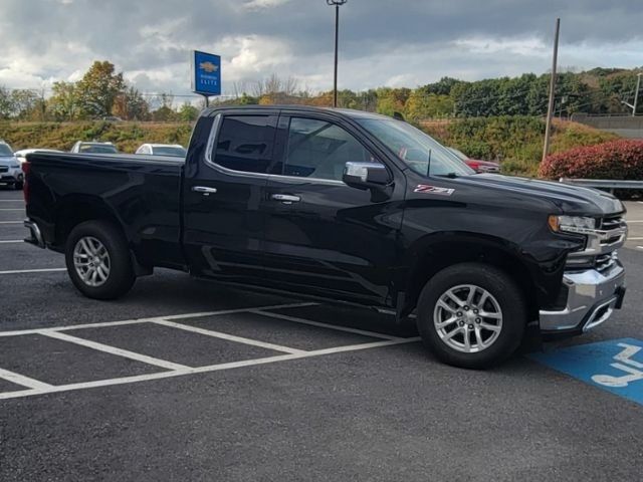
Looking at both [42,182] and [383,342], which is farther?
[42,182]

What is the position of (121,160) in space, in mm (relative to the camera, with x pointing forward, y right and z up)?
(6000, -1961, 791)

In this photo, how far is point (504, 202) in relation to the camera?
4.39m

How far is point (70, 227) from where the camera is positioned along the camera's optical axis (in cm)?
652

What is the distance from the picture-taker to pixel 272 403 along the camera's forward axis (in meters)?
3.91

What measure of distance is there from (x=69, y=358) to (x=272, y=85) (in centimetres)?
4443

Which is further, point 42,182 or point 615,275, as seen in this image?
point 42,182

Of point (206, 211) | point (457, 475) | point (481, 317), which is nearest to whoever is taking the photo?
point (457, 475)

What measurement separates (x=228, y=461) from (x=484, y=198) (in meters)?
2.56

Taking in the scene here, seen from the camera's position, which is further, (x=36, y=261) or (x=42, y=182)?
(x=36, y=261)

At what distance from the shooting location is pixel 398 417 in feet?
12.3

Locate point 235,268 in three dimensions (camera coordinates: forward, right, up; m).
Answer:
(5.47, -0.77, -0.25)

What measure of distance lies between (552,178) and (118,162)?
1970 centimetres

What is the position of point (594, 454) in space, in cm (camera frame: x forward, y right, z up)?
(335, 149, -117)

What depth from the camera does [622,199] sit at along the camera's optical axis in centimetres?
2081

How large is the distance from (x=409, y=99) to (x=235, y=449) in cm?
7933

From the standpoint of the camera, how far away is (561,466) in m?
3.21

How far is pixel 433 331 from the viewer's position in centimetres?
466

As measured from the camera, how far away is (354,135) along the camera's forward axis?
5012mm

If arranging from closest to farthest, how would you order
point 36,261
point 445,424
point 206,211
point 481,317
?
point 445,424, point 481,317, point 206,211, point 36,261

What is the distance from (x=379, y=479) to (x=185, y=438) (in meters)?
1.11

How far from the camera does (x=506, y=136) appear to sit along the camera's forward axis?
5225 centimetres

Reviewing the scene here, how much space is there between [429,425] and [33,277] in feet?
18.1
